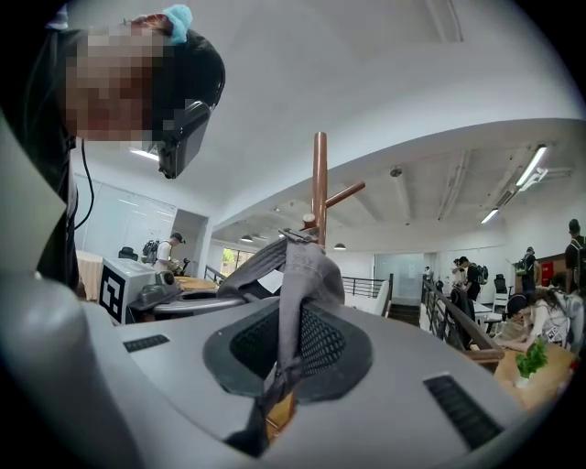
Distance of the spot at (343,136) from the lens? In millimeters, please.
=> Around 1082 millimeters
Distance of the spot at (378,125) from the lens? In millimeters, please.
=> Around 833 millimeters
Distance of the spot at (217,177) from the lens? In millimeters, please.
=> Around 3572 millimeters
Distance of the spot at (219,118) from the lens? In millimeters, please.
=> Around 2023 millimeters
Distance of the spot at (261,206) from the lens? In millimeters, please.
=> Around 2016 millimeters
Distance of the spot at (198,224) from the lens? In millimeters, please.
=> Around 3477 millimeters
